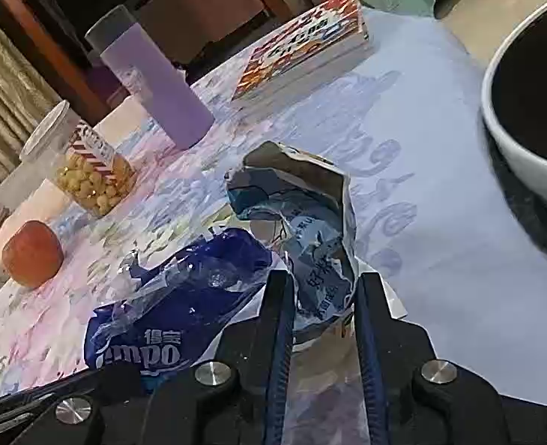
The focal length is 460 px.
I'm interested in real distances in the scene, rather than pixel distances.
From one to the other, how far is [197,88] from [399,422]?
768 mm

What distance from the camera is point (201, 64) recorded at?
11.624ft

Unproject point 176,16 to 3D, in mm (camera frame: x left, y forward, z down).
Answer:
(819, 3422, -1634)

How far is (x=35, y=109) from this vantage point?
8.186 feet

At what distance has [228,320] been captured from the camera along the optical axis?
19.5 cm

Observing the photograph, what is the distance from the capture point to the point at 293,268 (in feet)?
0.396

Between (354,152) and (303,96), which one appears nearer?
(354,152)

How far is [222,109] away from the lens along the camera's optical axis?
586mm

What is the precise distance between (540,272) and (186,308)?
0.144m

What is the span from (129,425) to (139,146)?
71.4cm

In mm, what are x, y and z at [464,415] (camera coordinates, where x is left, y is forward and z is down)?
(-30, 67, 33)

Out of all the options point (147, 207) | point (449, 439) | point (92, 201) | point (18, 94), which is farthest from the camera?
point (18, 94)

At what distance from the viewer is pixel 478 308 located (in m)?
0.159

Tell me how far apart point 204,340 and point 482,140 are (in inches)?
6.50

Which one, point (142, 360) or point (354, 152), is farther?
point (354, 152)

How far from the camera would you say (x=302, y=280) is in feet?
0.392

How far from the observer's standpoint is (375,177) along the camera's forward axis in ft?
0.845

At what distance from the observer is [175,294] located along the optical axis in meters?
0.195

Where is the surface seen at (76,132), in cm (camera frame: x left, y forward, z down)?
(25.7, 55.1, -10.9)

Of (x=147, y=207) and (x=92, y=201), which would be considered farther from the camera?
(x=92, y=201)

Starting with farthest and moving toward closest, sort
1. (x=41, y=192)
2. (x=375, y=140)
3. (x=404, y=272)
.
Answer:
(x=41, y=192) > (x=375, y=140) > (x=404, y=272)

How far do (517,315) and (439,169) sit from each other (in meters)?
0.098

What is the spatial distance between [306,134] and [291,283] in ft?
0.876
